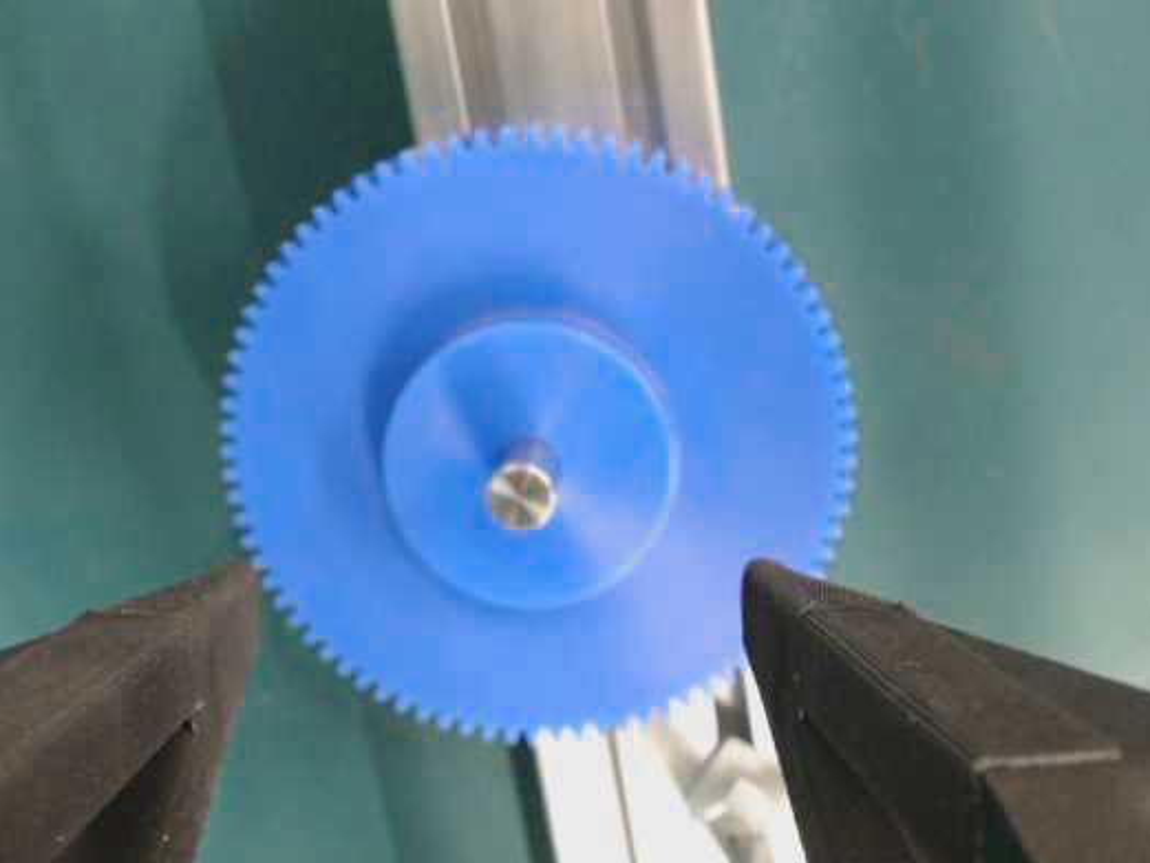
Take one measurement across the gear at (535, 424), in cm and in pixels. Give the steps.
True size ≈ 11.4 cm
Edges: (325, 656), (735, 206)
Size in pixels = √((735 − 325)² + (656 − 206)²) = 609 px
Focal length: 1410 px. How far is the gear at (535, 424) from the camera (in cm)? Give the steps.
Distance from the camera = focal length × true size / size in pixels = 1410 × 11.4 / 609 = 26.4 cm
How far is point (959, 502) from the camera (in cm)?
30.8
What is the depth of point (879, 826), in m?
0.133
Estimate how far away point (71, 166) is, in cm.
29.3
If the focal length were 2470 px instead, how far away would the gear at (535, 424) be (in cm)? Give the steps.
Distance from the camera = focal length × true size / size in pixels = 2470 × 11.4 / 609 = 46.2 cm
